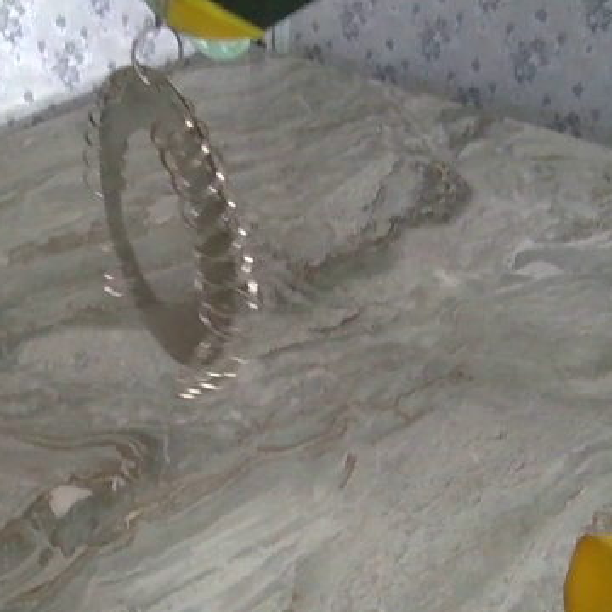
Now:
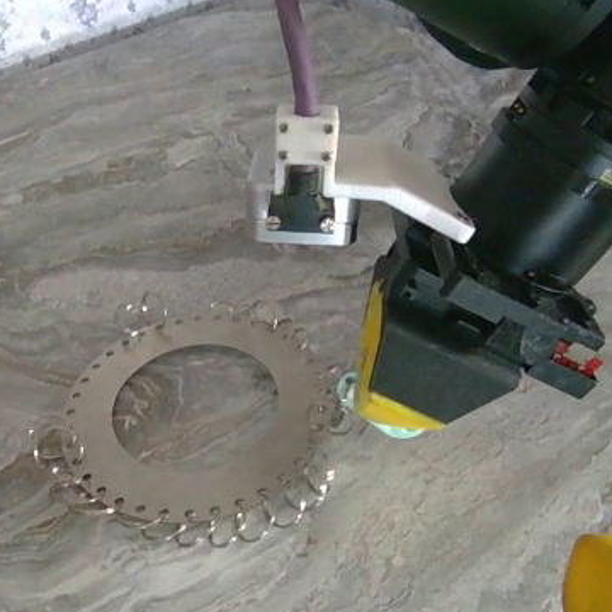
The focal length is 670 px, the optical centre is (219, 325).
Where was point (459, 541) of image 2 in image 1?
[441, 591]
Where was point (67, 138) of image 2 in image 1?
[51, 199]
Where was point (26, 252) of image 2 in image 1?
[13, 314]
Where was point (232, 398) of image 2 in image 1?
[216, 455]
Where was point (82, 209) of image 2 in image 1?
[67, 270]
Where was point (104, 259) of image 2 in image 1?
[89, 319]
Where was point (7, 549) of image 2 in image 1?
out of view
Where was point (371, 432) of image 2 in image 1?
[352, 485]
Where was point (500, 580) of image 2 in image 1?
out of view
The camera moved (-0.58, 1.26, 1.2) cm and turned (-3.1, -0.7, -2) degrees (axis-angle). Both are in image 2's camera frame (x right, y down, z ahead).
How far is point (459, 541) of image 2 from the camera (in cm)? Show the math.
In image 1: (441, 591)
Lens distortion: small
With the camera's turn undone = (441, 591) rotated by (3.1, 0.7, 2) degrees = (437, 558)
Disparity in x = 437 - 459 = -22 px
Pixels from centre = 437 - 219 = 218 px
Depth = (focal length · move right - pixels from centre · move ahead) / disparity = (670 · (-0.58) - 218 · 1.2) / (-22) = (-388.6 - 261.6) / (-22) = -650.2 / (-22) = 29.6 cm
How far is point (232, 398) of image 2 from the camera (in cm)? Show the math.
In image 1: (216, 455)
Lens distortion: small
With the camera's turn undone = (216, 455) rotated by (3.1, 0.7, 2) degrees = (220, 418)
Disparity in y = 418 - 398 = 20 px
Pixels from centre = 418 - 325 = 93 px
Depth = (focal length · move down - pixels from centre · move ahead) / disparity = (670 · 1.26 - 93 · 1.2) / 20 = (844.2 - 111.6) / 20 = 732.6 / 20 = 36.6 cm
